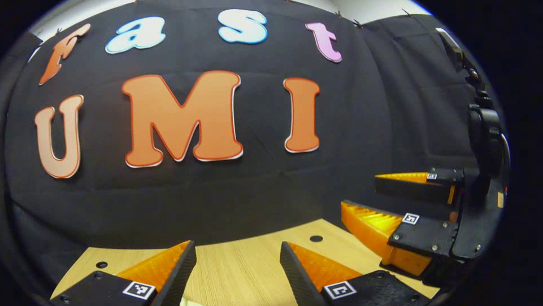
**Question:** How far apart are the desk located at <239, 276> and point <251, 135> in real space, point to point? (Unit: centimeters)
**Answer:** 55.8

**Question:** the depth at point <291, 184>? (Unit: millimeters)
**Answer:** 739

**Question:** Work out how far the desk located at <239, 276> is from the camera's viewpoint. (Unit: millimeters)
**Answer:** 462

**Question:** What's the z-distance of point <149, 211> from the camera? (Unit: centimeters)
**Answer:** 49.6

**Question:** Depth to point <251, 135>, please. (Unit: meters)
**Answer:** 0.630

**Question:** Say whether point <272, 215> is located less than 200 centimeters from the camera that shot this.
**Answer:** yes

